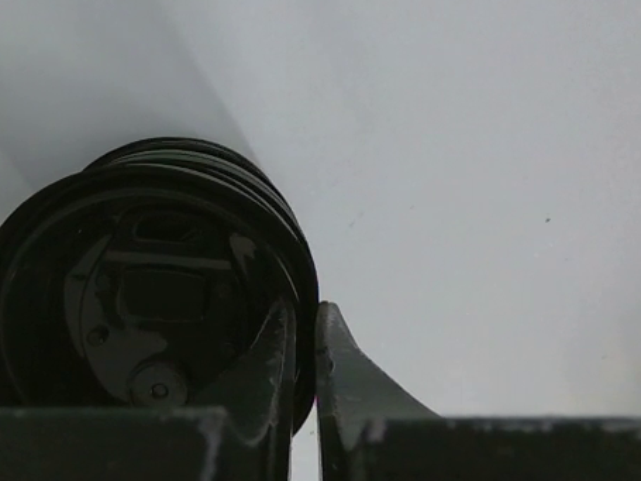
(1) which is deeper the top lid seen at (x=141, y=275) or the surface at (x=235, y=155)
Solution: The surface at (x=235, y=155) sits farther back.
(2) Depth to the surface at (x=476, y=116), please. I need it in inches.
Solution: 9.9 inches, roughly.
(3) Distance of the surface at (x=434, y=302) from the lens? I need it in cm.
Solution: About 26.7 centimeters from the camera.
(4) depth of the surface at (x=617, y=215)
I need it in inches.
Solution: The surface at (x=617, y=215) sits about 10.6 inches away.
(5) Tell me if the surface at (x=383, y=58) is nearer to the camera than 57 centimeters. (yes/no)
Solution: yes
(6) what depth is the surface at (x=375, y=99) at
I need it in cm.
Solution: Estimated at 24.4 centimeters.
